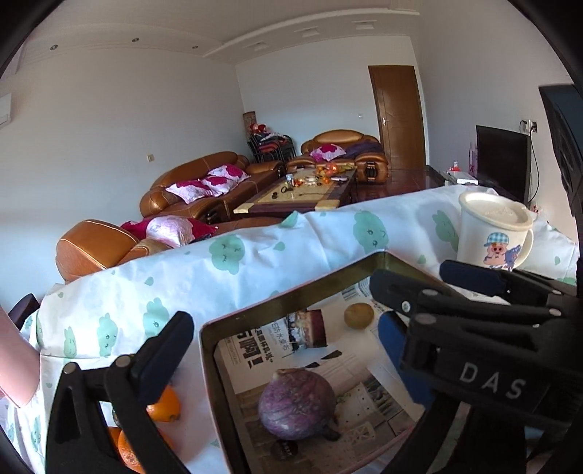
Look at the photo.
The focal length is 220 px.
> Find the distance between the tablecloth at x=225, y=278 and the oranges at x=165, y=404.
Approx. 15.2cm
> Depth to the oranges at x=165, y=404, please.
Approx. 12.8cm
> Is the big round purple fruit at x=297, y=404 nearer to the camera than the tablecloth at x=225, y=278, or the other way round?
The big round purple fruit
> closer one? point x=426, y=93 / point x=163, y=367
Point x=163, y=367
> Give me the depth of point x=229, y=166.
Approx. 296.1cm
